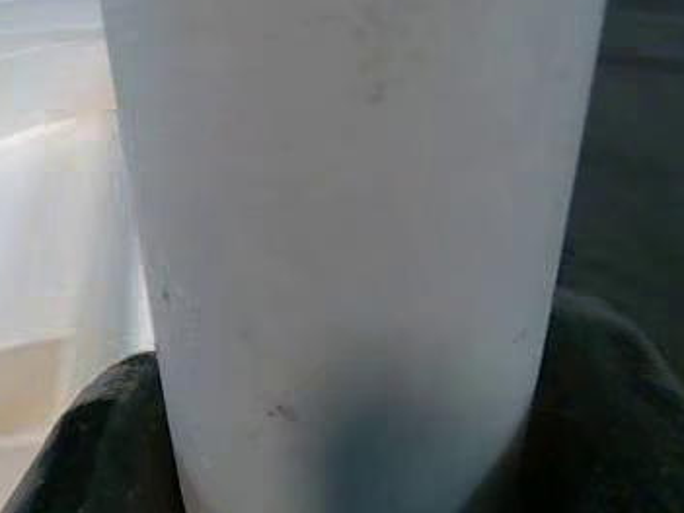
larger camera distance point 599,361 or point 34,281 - Point 34,281
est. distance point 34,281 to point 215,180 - 18.7 cm
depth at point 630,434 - 6.6 cm
